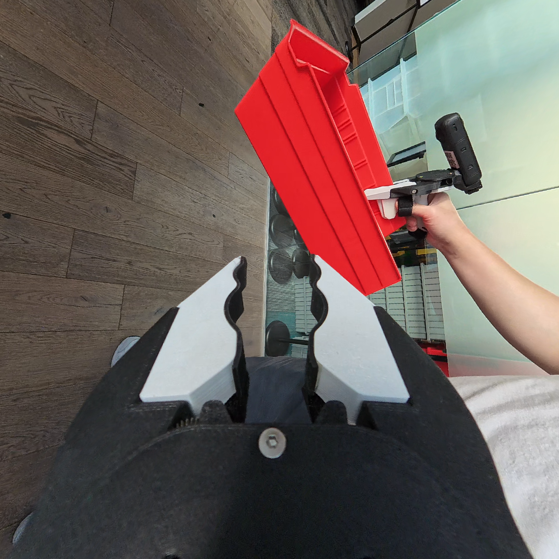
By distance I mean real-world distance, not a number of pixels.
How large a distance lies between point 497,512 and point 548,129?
1.294 metres

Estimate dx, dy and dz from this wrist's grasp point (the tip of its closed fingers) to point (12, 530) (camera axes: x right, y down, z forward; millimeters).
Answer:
(-702, 675, 464)

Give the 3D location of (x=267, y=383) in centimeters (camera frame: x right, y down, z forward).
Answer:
(-2.3, 20.4, 46.0)

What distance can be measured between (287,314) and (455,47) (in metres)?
1.610

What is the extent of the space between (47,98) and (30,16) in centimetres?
24.8

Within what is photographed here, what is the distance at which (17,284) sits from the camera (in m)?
0.662

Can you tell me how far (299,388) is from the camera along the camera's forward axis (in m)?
0.420

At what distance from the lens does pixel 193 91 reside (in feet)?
3.920

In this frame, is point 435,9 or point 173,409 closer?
point 173,409

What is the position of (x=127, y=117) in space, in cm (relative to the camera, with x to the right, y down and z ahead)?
(-60.5, -64.5, 93.2)

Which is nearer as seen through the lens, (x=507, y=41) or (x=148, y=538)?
(x=148, y=538)

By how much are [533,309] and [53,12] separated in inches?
60.42

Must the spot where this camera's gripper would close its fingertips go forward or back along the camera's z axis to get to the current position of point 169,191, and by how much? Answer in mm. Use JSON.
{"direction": "forward", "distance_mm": 890}

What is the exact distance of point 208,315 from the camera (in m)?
0.089

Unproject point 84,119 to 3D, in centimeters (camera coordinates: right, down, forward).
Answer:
(-68.2, -56.0, 82.2)

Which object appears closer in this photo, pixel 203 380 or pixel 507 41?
pixel 203 380

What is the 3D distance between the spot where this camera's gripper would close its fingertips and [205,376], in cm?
9.7

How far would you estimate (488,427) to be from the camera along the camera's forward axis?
227mm

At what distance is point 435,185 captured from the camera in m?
0.376

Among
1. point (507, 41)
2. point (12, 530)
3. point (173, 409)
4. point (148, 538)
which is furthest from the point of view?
point (507, 41)

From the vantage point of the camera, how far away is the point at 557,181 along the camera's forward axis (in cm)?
76.0

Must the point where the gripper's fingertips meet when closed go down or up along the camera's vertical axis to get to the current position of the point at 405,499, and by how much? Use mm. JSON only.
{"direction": "down", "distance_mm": 54}

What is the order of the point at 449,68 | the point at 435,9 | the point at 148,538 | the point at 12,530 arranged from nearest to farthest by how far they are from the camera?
the point at 148,538, the point at 12,530, the point at 449,68, the point at 435,9

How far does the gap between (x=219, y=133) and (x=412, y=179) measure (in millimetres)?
1222

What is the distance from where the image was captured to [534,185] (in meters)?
0.794

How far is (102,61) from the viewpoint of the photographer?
880 millimetres

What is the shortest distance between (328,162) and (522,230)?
0.935m
